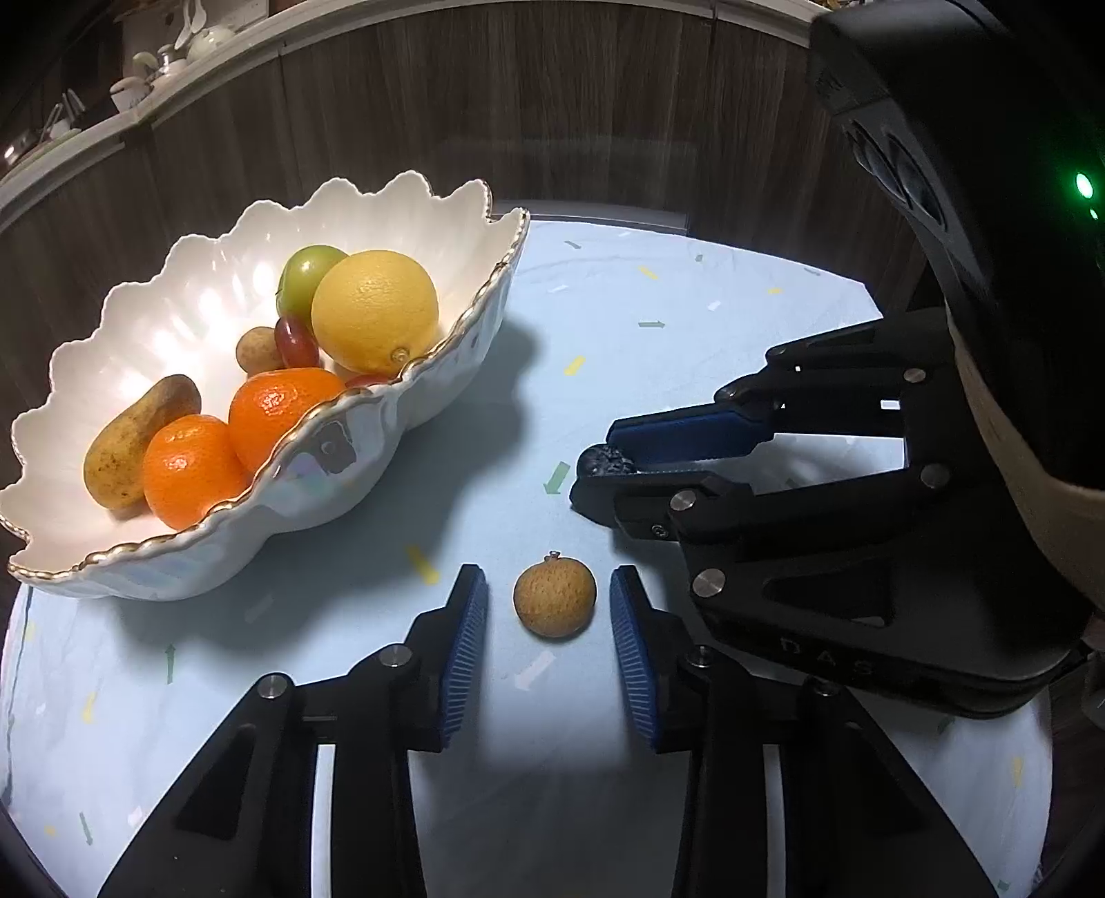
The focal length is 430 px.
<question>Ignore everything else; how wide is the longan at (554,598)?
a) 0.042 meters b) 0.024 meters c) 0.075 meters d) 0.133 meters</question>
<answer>b</answer>
